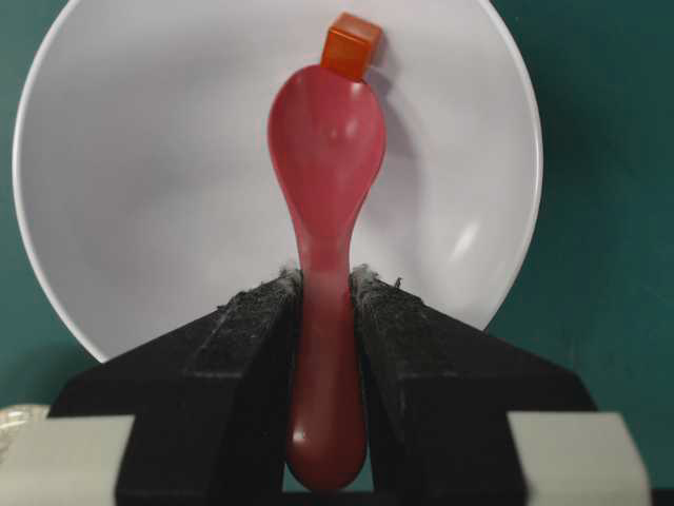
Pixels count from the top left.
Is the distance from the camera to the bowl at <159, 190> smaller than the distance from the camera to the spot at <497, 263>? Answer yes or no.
No.
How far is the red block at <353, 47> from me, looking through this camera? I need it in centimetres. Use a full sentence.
From the viewpoint of this photo, the red block at <353, 47> is 21.4 cm away.
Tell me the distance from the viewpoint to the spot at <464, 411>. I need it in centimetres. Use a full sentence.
In camera coordinates, the spot at <464, 411> has a depth of 7.8 cm.
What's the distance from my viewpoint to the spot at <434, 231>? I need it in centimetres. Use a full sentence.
From the lens, the spot at <434, 231> is about 22.9 cm away.
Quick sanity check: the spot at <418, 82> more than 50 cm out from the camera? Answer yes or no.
No.
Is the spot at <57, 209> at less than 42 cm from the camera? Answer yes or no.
Yes.
